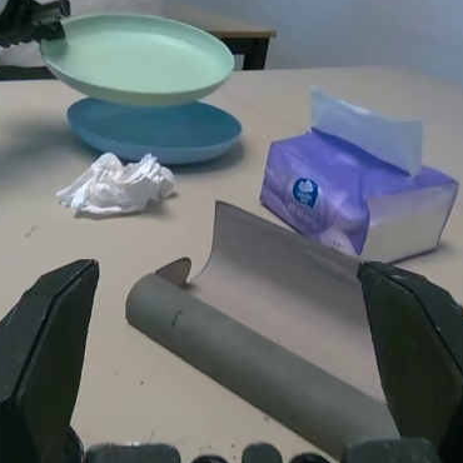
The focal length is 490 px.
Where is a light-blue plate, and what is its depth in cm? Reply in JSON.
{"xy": [154, 130], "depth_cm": 54.5}
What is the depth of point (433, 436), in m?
0.085
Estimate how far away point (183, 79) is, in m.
0.509
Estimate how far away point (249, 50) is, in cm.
155.4
